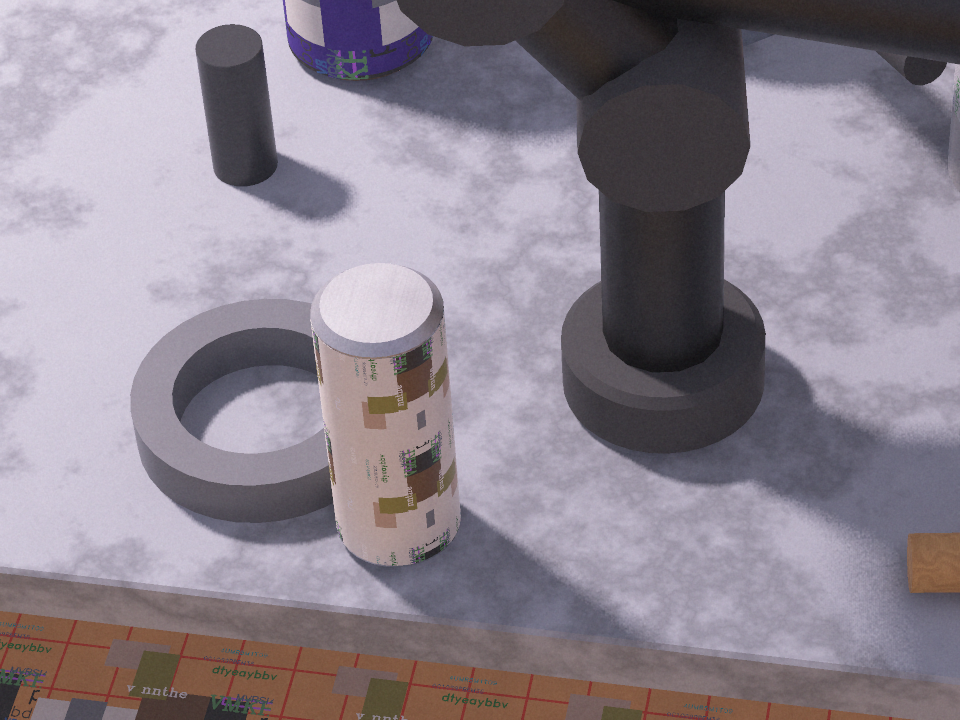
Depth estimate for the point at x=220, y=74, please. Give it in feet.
4.6ft or so.
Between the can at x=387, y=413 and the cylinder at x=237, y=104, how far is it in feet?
Estimated: 0.9ft.
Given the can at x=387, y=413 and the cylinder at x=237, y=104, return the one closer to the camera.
the can
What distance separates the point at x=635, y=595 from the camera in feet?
I'd estimate 4.1ft.
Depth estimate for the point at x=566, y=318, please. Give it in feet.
Somewhere near 4.4ft.
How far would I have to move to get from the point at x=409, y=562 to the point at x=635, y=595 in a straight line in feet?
Looks like 0.3ft.
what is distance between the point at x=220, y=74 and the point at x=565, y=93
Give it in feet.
~0.6ft
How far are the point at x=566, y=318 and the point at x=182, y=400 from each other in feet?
I'd say 0.6ft.
